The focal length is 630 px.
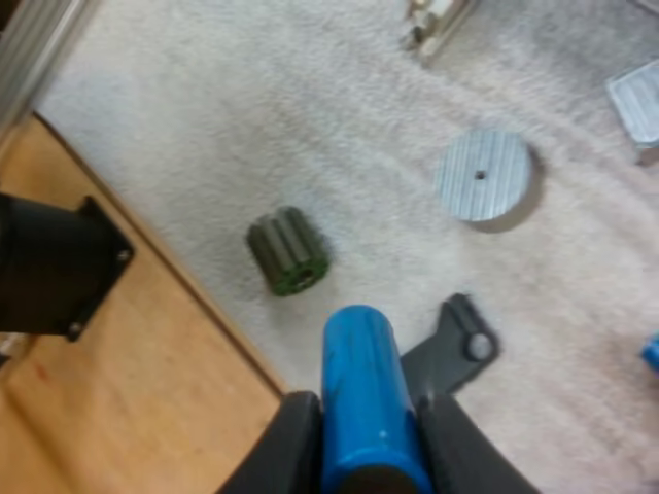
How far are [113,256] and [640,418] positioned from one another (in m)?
0.374

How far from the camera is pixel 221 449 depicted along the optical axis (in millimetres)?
410

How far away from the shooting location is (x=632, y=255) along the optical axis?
0.308m

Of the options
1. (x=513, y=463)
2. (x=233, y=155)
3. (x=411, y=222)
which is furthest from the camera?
(x=233, y=155)

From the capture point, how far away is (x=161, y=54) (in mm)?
509

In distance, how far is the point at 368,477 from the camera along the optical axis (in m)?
0.086

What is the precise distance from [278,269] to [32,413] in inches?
11.05

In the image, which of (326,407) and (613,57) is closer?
(326,407)

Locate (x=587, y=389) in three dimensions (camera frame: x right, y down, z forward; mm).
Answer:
(122, 65, 308)

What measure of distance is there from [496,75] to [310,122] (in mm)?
126

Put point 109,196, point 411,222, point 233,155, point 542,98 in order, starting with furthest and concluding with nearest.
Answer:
point 109,196
point 233,155
point 411,222
point 542,98

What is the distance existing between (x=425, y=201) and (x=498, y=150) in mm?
60

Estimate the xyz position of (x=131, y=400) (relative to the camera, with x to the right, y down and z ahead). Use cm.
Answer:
(-15.0, 10.4, 45.8)

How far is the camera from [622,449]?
296mm

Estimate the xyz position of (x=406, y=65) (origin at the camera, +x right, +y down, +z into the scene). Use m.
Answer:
(0.042, -0.119, 0.390)

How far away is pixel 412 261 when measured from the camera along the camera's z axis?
0.366 m

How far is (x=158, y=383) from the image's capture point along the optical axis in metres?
0.448

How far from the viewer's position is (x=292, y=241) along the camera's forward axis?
371 mm

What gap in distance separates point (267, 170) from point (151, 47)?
0.173m

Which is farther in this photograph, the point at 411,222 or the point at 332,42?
the point at 332,42

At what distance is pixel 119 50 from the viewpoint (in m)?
0.537

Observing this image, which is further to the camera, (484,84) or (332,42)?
(332,42)

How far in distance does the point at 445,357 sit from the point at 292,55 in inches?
9.37
